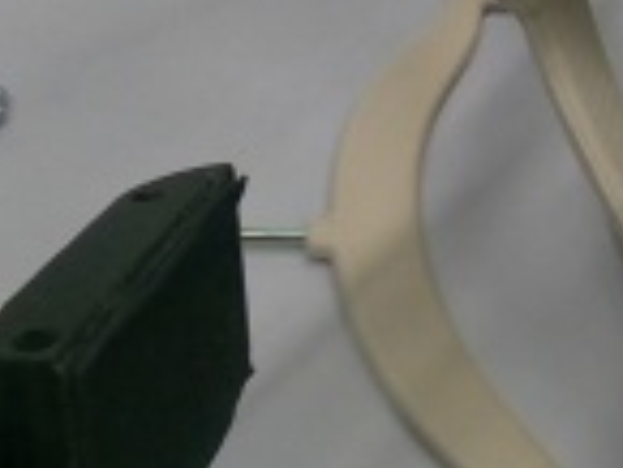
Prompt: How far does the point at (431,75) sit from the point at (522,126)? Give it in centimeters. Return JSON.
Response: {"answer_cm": 2.5}

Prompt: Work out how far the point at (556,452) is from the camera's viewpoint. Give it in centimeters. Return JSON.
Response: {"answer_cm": 17.3}

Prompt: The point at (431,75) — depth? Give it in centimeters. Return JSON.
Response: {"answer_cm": 22.2}

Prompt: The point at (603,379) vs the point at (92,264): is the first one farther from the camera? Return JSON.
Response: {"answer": true}

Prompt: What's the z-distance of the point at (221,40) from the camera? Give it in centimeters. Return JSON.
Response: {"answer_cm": 22.4}

